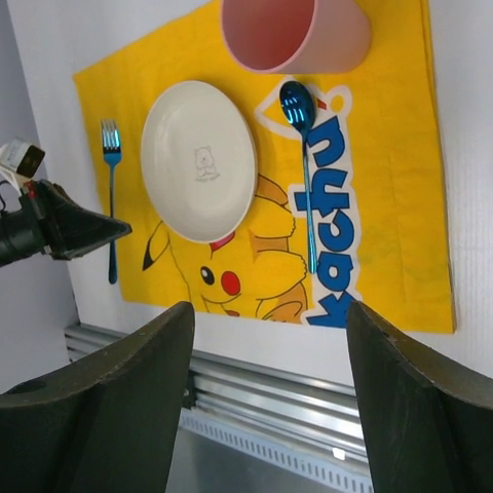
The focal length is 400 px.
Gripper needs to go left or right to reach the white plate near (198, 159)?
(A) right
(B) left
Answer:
B
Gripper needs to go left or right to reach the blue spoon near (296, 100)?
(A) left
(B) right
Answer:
B
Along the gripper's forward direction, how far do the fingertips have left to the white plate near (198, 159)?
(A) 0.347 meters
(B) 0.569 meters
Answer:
A
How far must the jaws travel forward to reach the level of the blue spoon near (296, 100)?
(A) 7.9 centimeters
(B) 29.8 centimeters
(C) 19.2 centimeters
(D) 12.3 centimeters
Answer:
B
